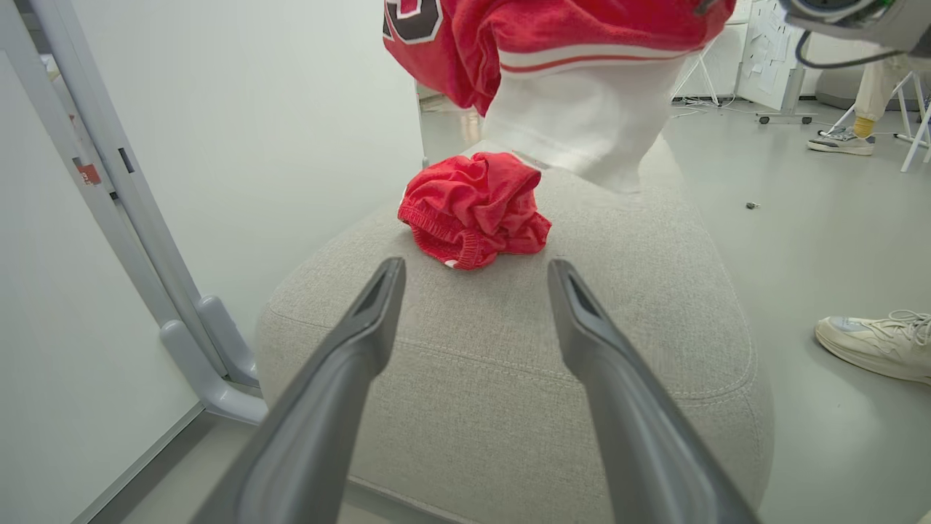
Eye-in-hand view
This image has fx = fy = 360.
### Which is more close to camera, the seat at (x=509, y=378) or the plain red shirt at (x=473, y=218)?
the seat

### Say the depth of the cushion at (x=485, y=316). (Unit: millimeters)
336mm

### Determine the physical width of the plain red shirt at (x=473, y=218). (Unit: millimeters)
147mm

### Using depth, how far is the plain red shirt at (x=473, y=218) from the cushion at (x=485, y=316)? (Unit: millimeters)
100mm

